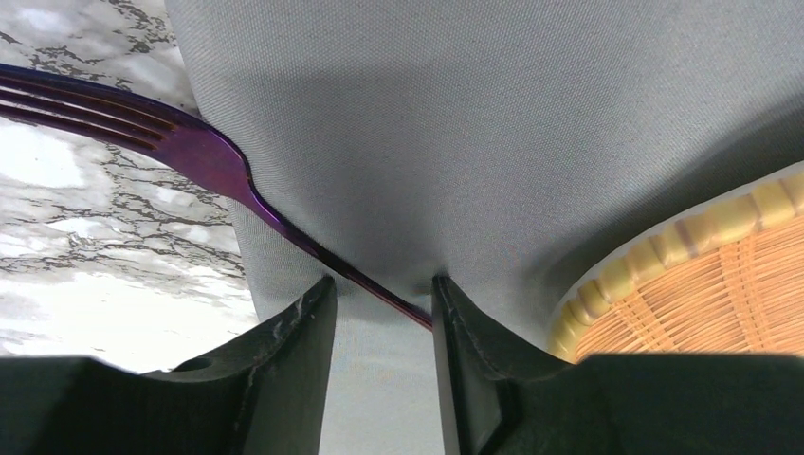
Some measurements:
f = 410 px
left or right of the jaws: the fork
Answer:
Left.
